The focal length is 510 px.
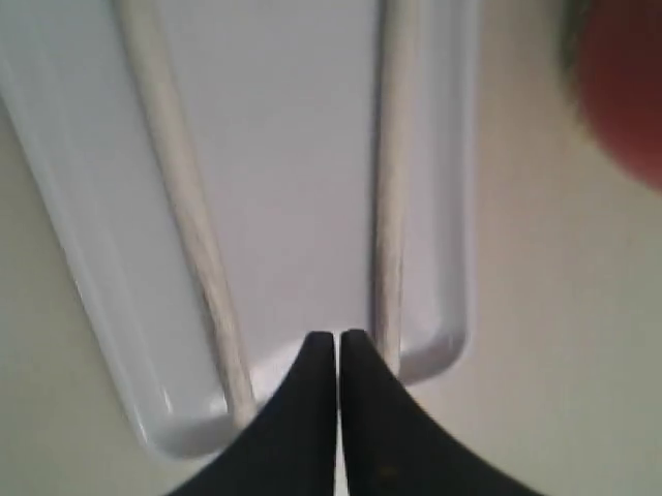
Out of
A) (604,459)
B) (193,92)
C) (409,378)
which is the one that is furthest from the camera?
(604,459)

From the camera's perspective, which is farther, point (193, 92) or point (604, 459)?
point (604, 459)

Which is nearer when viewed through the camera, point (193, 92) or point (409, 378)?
point (193, 92)

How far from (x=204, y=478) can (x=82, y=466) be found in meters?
0.258

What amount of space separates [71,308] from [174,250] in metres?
0.054

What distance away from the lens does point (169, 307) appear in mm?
250

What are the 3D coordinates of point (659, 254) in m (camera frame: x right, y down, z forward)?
(0.215, 0.018, 0.335)

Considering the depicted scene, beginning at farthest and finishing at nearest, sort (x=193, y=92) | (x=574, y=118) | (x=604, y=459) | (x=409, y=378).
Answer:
1. (x=604, y=459)
2. (x=409, y=378)
3. (x=574, y=118)
4. (x=193, y=92)

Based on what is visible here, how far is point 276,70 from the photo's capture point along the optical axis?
0.708 ft

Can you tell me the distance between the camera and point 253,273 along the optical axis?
0.255m

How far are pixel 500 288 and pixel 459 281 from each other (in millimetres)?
31

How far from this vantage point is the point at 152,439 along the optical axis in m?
0.279

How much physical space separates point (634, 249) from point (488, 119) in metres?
0.149

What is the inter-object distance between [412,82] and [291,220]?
8.7cm

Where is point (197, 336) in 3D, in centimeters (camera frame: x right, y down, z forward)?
(-6.8, 5.6, 26.1)

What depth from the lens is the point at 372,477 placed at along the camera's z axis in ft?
0.216

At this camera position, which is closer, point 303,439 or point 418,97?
point 303,439

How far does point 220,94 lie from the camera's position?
0.214 metres

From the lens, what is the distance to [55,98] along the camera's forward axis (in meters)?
0.198

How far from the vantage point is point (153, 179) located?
0.222 metres

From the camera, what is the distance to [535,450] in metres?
0.375

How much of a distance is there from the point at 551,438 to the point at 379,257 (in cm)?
22.0

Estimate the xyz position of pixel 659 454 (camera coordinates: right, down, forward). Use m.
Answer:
(0.272, 0.187, 0.422)
